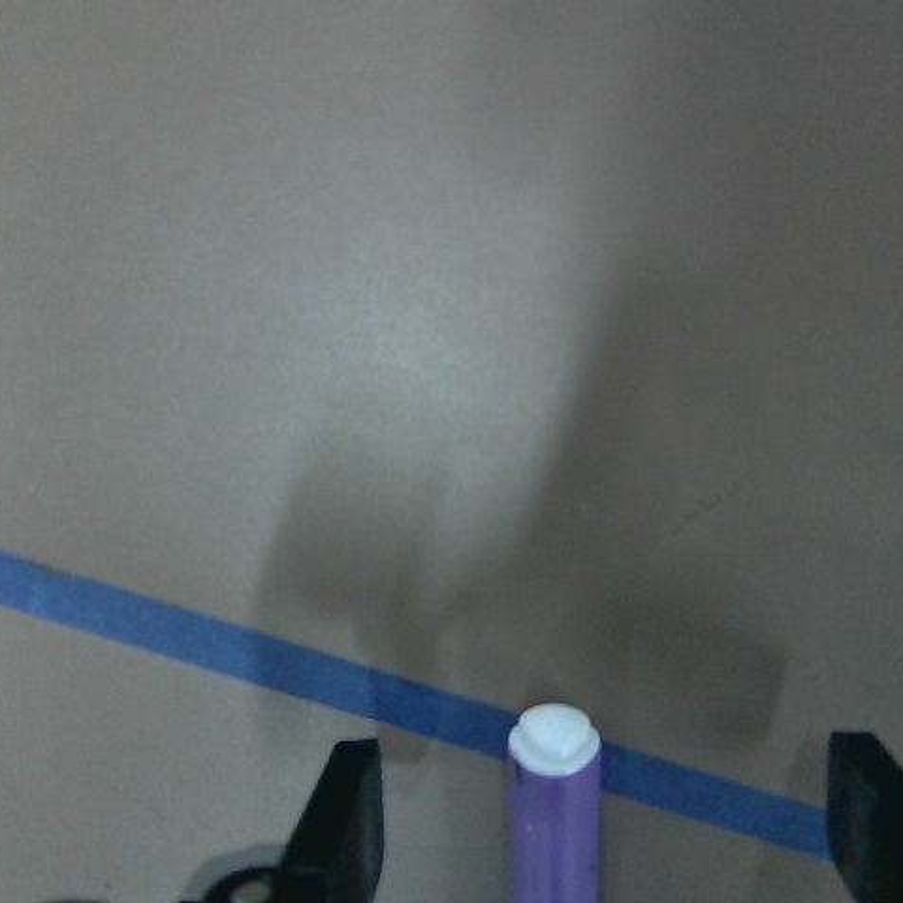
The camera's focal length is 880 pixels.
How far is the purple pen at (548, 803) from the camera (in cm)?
16.8
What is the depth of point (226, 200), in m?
0.146
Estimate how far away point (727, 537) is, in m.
0.164
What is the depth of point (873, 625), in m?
0.169
